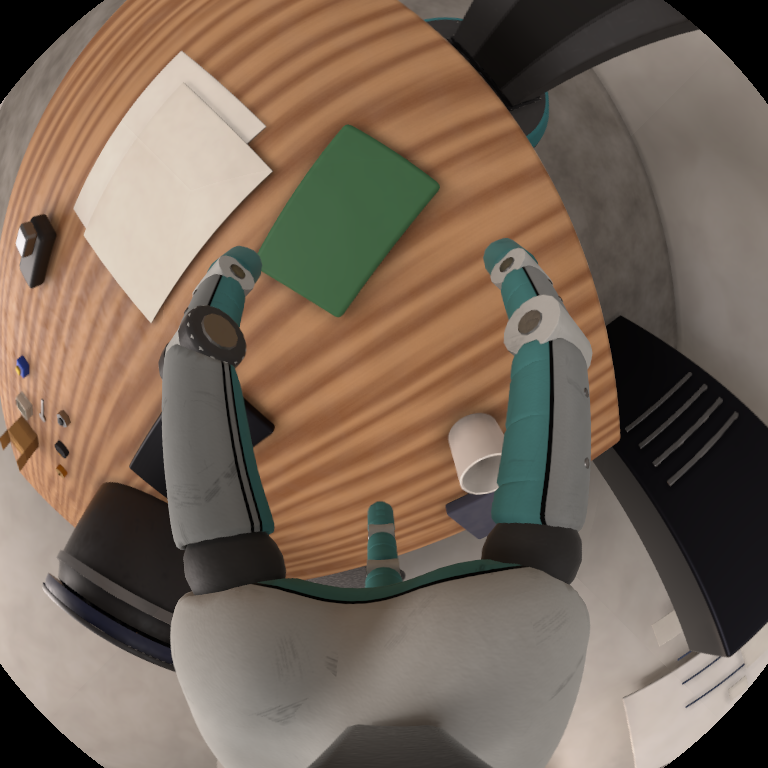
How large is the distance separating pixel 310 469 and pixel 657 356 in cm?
136.4

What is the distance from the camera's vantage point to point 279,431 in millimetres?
440

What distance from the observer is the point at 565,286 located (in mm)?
327

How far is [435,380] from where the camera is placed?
400 mm

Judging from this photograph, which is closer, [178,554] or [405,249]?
[405,249]

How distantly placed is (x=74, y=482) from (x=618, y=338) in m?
2.420

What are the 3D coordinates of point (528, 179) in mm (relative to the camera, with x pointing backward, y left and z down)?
(-255, -176, -248)

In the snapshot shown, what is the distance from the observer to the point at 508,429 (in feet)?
0.173

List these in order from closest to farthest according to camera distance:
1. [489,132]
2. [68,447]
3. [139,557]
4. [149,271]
1. [489,132]
2. [149,271]
3. [139,557]
4. [68,447]

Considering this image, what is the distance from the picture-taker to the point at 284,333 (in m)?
0.354

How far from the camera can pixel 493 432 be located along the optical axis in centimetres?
38.9

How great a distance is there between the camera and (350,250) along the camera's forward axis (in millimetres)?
290

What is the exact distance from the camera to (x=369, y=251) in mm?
292

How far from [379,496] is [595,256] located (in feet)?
4.372

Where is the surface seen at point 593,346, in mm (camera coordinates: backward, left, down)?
(-377, -341, -61)

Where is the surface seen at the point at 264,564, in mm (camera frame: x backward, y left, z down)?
(-37, 19, 29)

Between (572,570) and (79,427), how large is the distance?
36.29 inches

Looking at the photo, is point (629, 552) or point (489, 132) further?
point (629, 552)

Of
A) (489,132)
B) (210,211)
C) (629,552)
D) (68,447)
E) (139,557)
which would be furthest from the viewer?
(629,552)

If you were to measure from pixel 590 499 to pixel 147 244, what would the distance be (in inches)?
82.66

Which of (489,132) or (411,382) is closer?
(489,132)

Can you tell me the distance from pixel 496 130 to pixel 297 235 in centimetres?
26.8

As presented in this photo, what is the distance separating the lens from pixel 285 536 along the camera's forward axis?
2.055 feet
